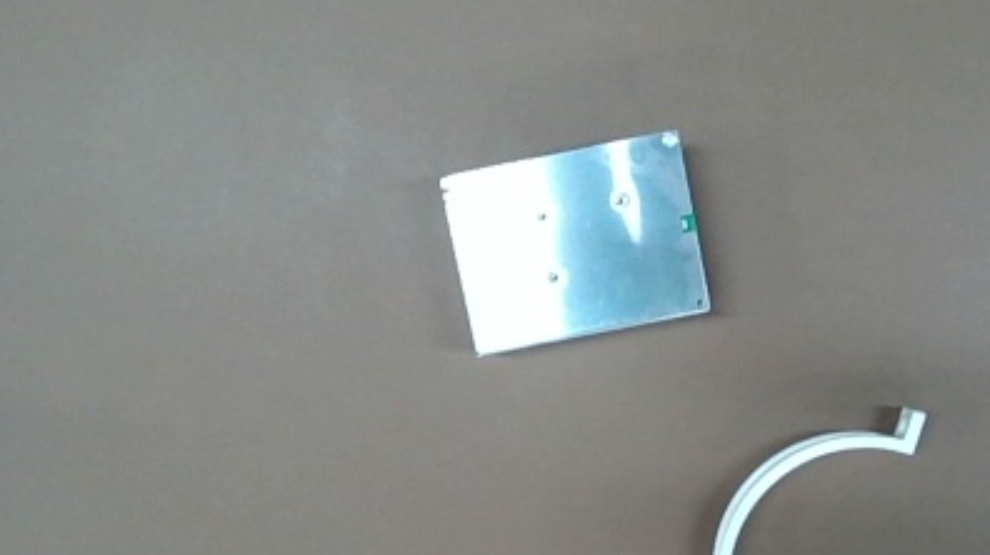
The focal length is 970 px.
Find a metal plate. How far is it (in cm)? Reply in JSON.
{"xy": [576, 243], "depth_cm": 52.4}
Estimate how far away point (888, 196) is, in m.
0.55
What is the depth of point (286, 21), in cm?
55.2
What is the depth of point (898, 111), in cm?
54.8
